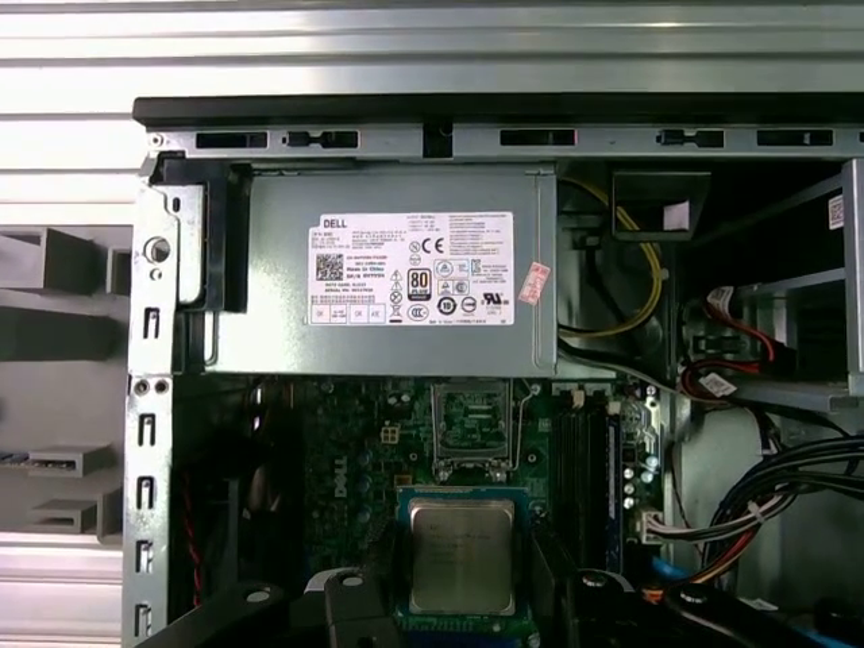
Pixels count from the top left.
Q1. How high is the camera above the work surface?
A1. around 14.0 inches

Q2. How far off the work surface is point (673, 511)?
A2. around 0.0 inches

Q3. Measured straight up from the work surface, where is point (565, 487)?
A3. around 0.7 inches

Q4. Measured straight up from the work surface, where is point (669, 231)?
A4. around 6.0 inches

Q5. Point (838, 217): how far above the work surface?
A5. around 5.9 inches

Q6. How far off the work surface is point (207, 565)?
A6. around 6.1 inches

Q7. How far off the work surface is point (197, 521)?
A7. around 6.1 inches

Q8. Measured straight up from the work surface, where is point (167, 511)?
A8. around 6.6 inches

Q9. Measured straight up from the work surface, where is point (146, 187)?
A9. around 6.7 inches

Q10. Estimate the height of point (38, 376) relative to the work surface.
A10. around 0.0 inches

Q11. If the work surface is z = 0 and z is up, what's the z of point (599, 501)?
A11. around 0.9 inches

